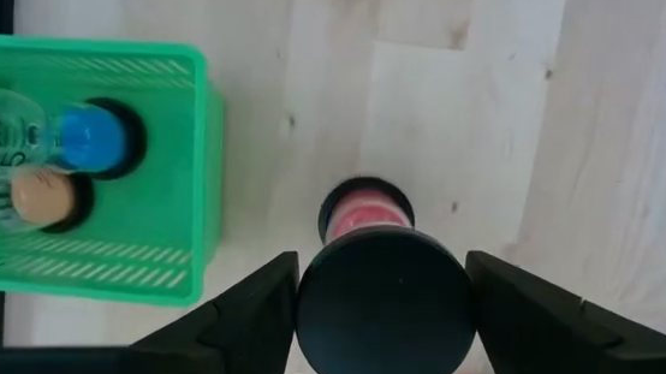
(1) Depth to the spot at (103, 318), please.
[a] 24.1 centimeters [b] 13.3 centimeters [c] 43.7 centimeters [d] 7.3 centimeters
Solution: [a] 24.1 centimeters
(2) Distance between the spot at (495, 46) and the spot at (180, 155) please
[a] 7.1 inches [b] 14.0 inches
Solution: [a] 7.1 inches
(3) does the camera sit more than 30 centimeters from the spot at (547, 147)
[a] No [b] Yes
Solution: [a] No
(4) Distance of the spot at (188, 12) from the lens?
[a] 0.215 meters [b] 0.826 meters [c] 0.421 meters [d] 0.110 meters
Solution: [a] 0.215 meters
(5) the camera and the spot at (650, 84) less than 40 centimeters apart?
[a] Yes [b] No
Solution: [a] Yes
